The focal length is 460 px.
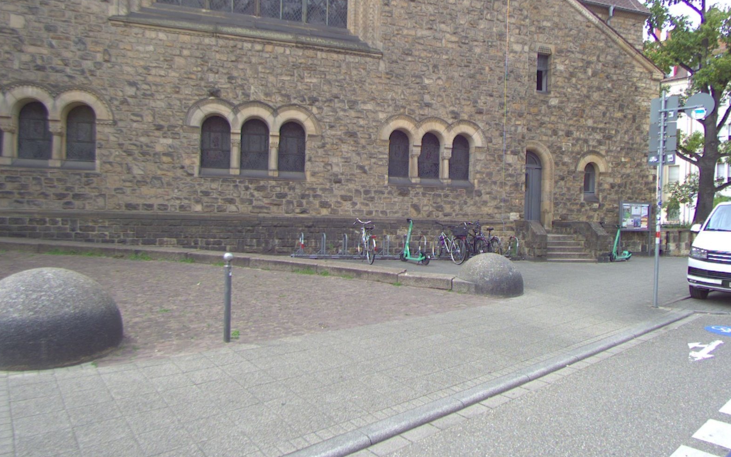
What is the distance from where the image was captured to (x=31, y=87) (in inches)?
449

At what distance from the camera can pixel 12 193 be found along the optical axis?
11338 mm

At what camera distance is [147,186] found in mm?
12127

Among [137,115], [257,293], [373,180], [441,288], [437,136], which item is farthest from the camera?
[437,136]

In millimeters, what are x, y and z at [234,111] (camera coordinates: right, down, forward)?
(-3548, -3072, 12615)

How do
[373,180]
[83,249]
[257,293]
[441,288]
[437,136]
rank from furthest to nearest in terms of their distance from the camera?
[437,136]
[373,180]
[83,249]
[441,288]
[257,293]

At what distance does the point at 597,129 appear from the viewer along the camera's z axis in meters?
16.8

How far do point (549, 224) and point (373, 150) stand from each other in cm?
723

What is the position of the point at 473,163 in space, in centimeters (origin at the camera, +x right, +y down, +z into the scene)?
(345, -199, 1459)

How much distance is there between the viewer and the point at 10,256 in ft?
29.7

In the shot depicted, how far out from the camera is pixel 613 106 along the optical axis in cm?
1686

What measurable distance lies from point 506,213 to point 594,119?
5511 mm

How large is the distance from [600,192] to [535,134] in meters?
3.48

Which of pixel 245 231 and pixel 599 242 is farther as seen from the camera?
pixel 599 242

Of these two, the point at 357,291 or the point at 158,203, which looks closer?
the point at 357,291

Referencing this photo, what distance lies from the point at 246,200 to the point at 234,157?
1.17m

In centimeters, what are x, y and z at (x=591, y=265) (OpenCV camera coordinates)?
(639, 101, 1294)

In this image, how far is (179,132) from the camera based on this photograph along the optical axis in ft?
40.2

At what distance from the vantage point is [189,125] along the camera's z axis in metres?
12.3

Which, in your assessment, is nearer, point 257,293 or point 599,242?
point 257,293

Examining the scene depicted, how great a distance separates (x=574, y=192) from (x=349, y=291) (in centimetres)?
1187

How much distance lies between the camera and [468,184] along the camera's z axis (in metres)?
14.4

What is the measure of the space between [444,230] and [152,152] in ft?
26.8
